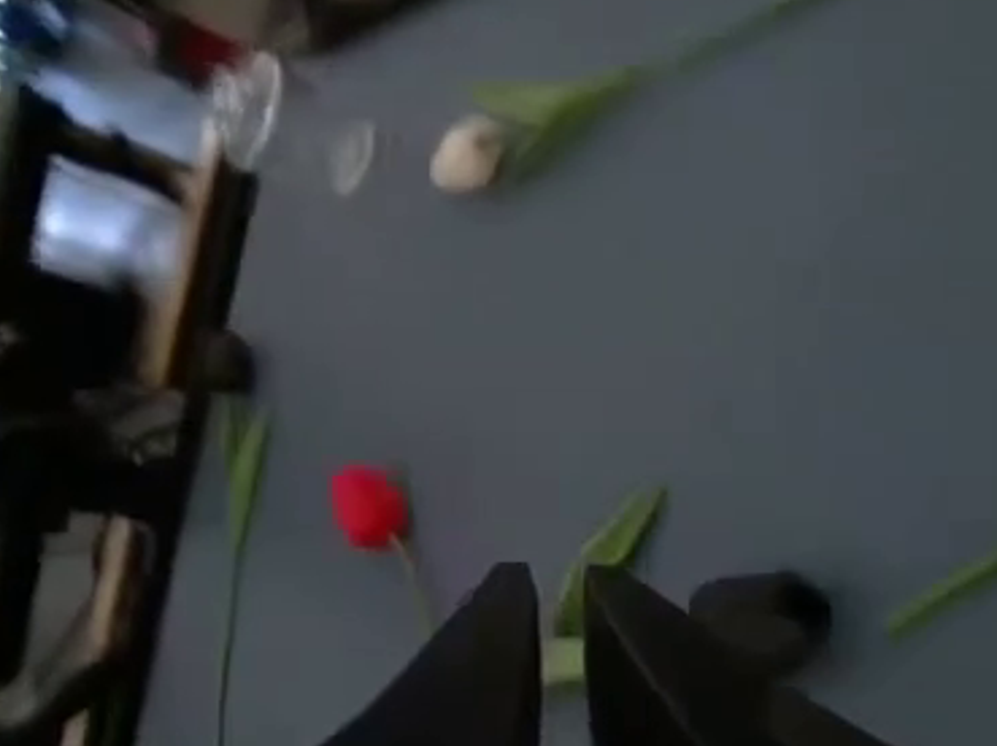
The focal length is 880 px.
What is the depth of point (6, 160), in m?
0.96
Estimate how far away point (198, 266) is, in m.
0.75
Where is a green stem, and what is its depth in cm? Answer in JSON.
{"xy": [914, 614], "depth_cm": 25.2}
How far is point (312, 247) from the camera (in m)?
0.62
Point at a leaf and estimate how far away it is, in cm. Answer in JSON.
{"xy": [620, 539], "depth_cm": 33.7}
